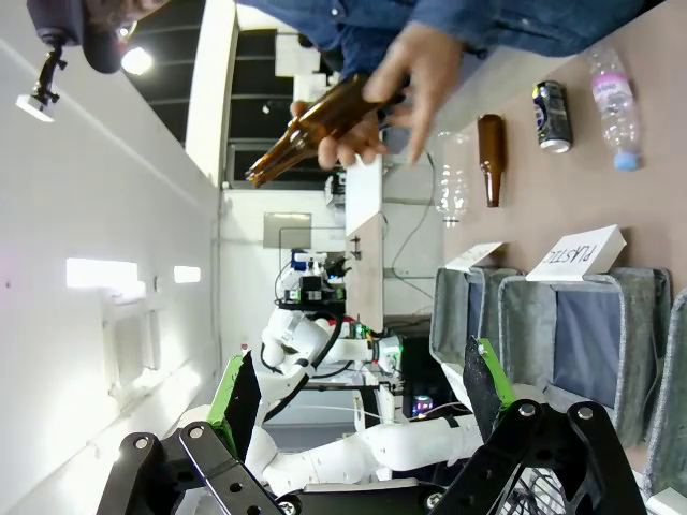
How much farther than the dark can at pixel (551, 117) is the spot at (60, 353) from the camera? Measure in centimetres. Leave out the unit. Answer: 117
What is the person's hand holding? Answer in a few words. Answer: A brown glass bottle
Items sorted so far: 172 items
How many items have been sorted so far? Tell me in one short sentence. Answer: So far, 172 items have been sorted.
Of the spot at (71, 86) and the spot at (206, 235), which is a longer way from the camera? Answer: spot at (206, 235)
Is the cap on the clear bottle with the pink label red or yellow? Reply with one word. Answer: Blue
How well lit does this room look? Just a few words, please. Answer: Brightly lit, with some glare
